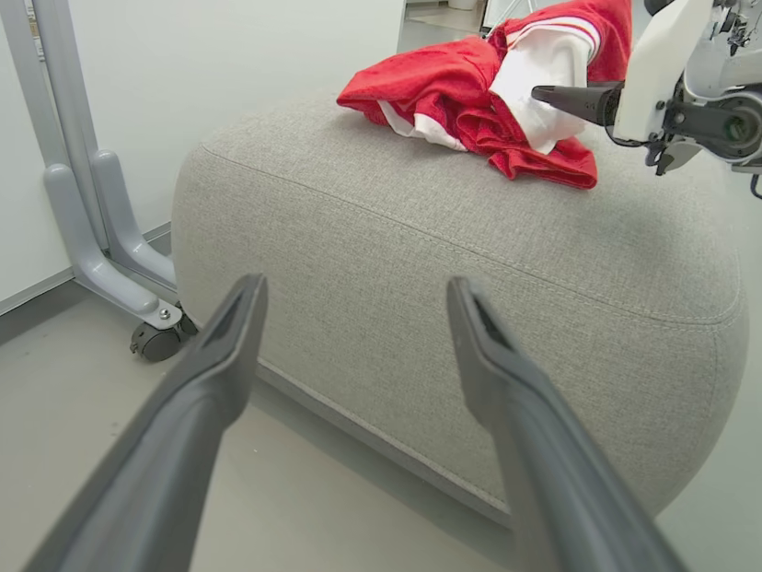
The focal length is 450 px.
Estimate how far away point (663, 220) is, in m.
0.359
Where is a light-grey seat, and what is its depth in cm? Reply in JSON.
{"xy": [454, 252], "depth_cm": 34.9}
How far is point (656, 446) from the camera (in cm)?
31.3
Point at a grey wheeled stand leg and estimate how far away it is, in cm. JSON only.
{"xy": [155, 341], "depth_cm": 62.8}
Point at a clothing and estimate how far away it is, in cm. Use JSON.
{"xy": [481, 97], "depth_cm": 39.8}
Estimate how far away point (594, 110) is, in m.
0.327
